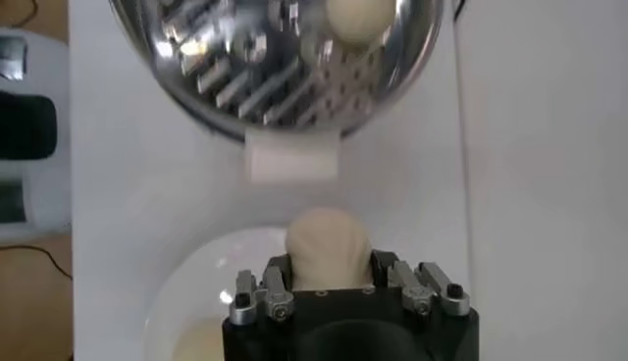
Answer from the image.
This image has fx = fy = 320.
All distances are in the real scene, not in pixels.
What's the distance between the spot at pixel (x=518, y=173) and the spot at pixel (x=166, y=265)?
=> Roughly 23.7 inches
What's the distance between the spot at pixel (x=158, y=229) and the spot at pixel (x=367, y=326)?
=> Roughly 15.5 inches
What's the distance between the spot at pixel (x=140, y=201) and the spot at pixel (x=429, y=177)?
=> Roughly 17.5 inches
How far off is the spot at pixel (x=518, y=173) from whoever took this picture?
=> Roughly 22.8 inches
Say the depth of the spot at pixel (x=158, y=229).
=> Roughly 17.6 inches
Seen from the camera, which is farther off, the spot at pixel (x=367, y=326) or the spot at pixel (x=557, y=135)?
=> The spot at pixel (x=557, y=135)
